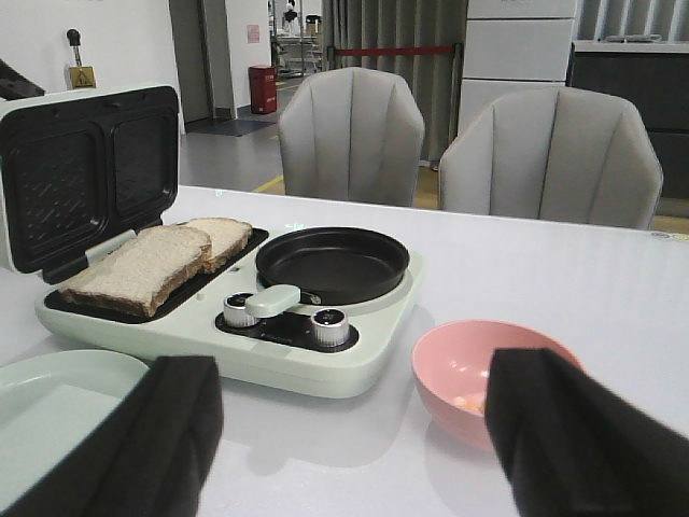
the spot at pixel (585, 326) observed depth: 58 centimetres
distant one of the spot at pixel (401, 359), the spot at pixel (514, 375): the spot at pixel (401, 359)
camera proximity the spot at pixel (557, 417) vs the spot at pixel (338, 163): the spot at pixel (557, 417)
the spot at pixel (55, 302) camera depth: 51 centimetres
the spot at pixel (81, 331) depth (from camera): 50 centimetres
